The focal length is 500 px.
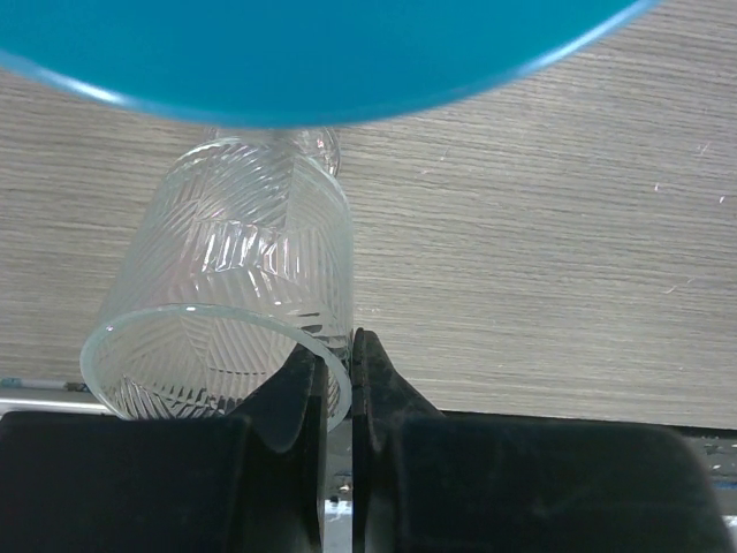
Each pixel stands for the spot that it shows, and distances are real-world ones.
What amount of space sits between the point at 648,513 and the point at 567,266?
24.3 cm

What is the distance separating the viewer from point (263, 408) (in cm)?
8.6

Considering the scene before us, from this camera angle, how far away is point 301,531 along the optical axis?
0.074m

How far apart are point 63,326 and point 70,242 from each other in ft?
0.199

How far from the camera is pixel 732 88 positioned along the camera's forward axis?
0.206m

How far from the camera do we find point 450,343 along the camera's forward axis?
0.952ft

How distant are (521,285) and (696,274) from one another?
0.304 ft

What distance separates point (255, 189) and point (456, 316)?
0.164 m

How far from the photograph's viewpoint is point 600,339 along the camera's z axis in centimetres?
29.6

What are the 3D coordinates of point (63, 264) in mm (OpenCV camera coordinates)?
(-151, -6, 239)

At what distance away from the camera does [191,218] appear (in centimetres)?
13.0

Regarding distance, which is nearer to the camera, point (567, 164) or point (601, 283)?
point (567, 164)

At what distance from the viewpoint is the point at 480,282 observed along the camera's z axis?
0.262m

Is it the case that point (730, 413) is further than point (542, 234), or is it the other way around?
point (730, 413)

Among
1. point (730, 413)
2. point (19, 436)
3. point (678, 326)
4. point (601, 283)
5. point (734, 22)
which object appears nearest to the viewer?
point (19, 436)

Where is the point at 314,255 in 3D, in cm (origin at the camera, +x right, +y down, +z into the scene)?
(-1.5, -0.6, 13.7)

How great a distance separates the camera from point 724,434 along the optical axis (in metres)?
0.371
